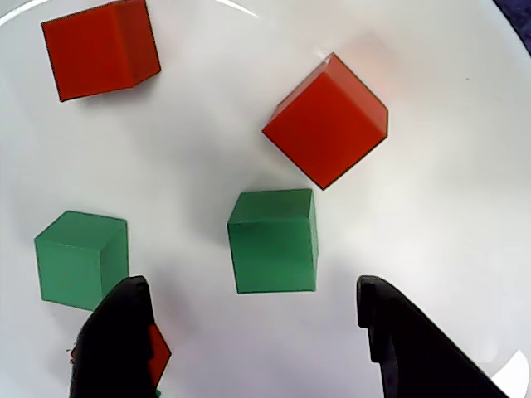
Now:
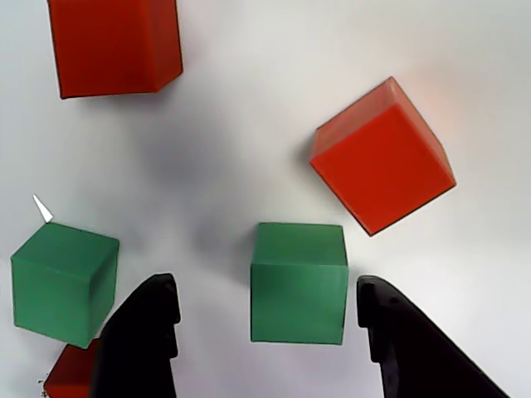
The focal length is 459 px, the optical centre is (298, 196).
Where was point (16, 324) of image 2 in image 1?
[43, 299]
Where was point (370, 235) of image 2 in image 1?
[322, 189]
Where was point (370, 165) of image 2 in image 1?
[312, 128]
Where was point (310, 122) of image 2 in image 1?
[267, 99]
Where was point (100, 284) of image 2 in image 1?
[110, 255]
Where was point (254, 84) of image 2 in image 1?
[217, 73]
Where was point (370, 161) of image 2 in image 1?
[311, 124]
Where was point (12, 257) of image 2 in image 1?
[35, 239]
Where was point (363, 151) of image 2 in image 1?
[304, 116]
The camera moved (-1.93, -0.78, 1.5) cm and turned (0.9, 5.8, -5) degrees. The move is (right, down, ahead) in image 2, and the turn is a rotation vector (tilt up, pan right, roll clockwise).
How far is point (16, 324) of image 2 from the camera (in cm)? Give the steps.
In image 1: (43, 299)
Lens distortion: too large to triangulate
Depth by eye ≈ 9.0 cm
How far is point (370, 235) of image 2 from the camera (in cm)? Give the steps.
In image 1: (322, 189)
Lens distortion: small
Corrected for the turn = (322, 189) rotated by (-0.9, -5.8, 5) degrees = (276, 196)
Disparity in x = 276 - 370 = -94 px
Pixels from centre = 276 - 298 = -22 px
Depth = (focal length · move right - pixels from centre · move ahead) / disparity = (459 · (-1.93) - (-22) · 1.5) / (-94) = (-885.87 - (-33)) / (-94) = -852.87 / (-94) = 9.1 cm
